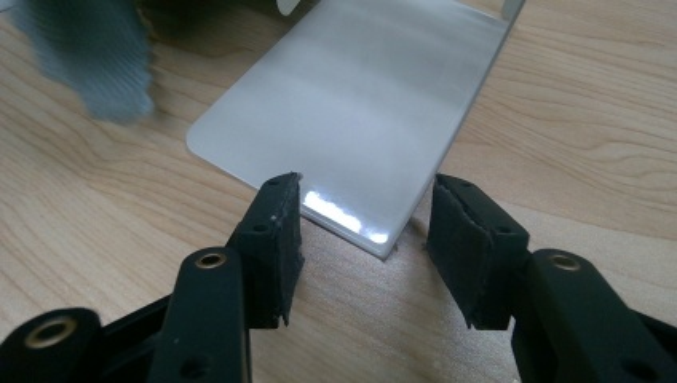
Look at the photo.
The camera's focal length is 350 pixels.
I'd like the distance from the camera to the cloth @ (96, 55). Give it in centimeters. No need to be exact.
13 cm
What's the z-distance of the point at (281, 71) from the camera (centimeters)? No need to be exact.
15 cm
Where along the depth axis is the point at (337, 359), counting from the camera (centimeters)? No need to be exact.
9 cm
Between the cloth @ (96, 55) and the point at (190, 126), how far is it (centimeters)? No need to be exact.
4 cm
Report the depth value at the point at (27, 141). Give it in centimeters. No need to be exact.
13 cm
